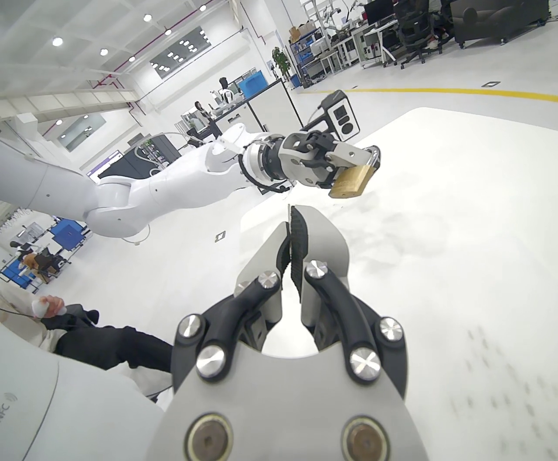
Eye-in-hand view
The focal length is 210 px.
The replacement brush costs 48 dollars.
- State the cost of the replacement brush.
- The replacement brush costs 48 dollars.
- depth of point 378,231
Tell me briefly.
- Maybe 0.329 m.
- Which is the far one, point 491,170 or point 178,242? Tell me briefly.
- I'd go with point 178,242.
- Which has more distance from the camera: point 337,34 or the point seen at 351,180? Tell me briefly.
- Point 337,34, I'd say.
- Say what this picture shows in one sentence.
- A white robot arm holds a yellowish-brown object over a white tabletop, seen past the metal gripper in the foreground, in a bright indoor workspace.
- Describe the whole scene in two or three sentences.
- A metal gripper with black linkages fills the foreground, pointing over a white table with some dark marks on it. Beyond it, a white robot arm grips a yellowish-brown object. The background is a large, bright room with ceiling lights, desks, chairs and a yellow line on the floor, and a person in dark trousers is partly visible at the lower left.
